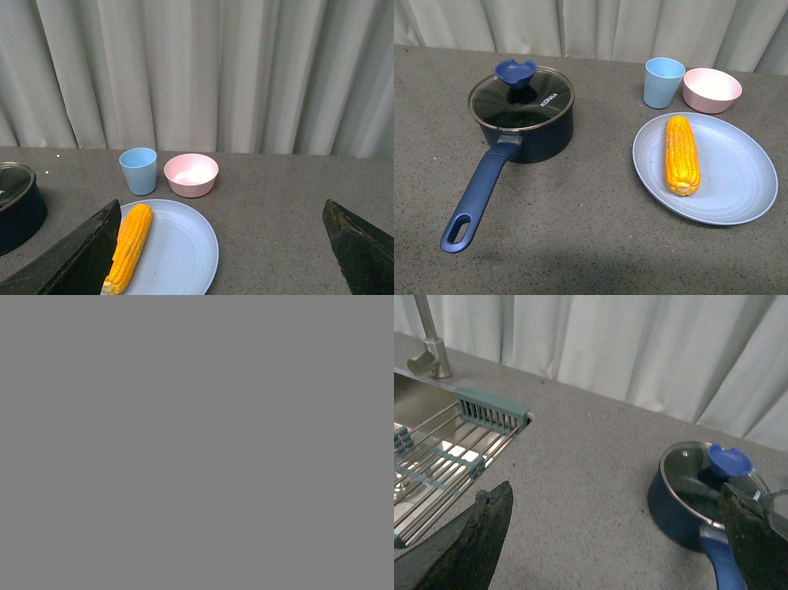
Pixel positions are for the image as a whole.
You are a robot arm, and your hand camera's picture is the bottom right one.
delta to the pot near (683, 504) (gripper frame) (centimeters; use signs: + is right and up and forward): (+11, -16, +16)
